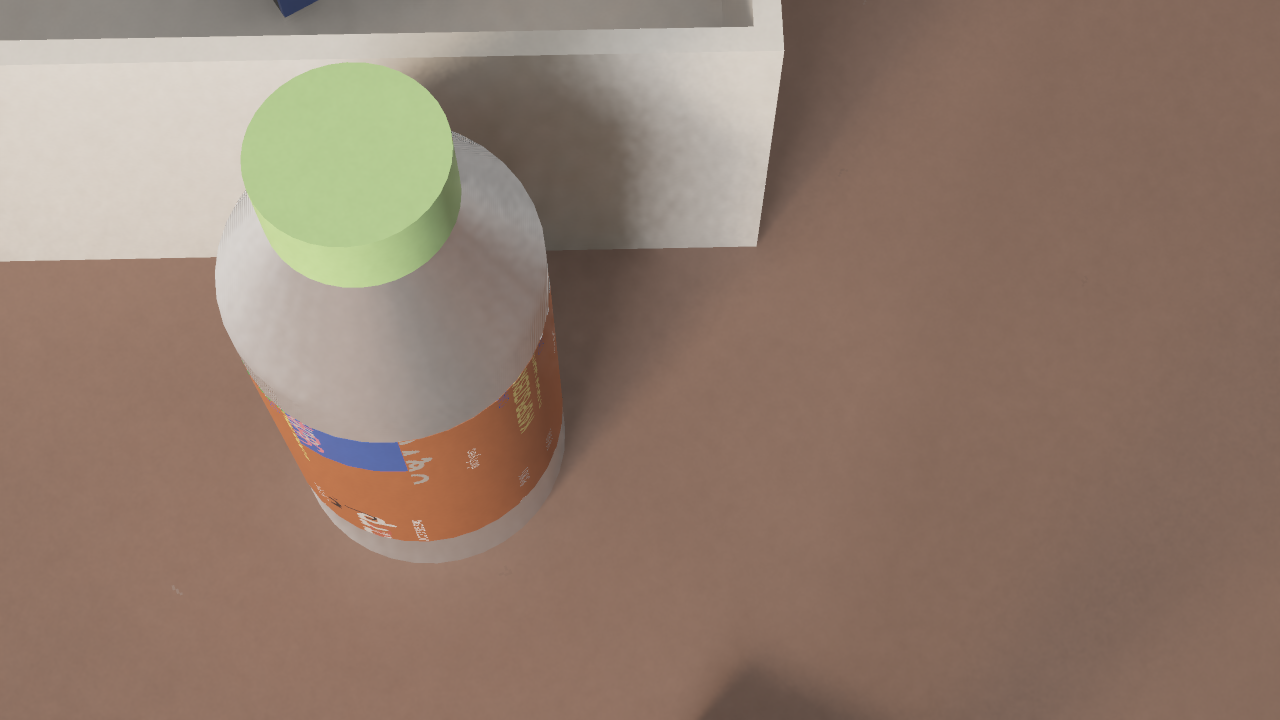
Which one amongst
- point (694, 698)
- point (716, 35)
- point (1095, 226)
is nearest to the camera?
point (716, 35)

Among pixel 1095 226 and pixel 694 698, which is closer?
pixel 694 698

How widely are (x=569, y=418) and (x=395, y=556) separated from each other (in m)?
0.045

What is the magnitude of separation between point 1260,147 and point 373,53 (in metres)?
0.198

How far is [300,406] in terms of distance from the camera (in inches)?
10.59

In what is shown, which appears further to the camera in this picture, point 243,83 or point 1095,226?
point 1095,226

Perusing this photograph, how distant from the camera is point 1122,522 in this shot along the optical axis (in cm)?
34.3

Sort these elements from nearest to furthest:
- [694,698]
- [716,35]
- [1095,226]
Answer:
[716,35] < [694,698] < [1095,226]

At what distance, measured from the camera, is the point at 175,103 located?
309 mm

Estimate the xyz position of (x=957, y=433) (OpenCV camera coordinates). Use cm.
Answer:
(6.5, 1.5, 35.1)

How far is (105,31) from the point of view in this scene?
384 millimetres

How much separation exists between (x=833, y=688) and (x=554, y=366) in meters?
0.084

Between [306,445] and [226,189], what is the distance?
0.239 ft

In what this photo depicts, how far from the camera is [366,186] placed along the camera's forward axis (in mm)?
242

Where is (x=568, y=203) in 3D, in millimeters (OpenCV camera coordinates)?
(-14, -32, 347)

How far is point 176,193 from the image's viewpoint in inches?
13.38

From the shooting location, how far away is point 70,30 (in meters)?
0.384

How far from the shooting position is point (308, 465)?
12.01 inches

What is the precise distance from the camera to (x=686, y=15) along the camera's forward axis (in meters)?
0.386

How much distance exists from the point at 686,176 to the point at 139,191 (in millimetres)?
108

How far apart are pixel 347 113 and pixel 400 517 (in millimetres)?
92

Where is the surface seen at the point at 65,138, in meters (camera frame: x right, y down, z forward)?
(-0.106, -0.041, 0.320)
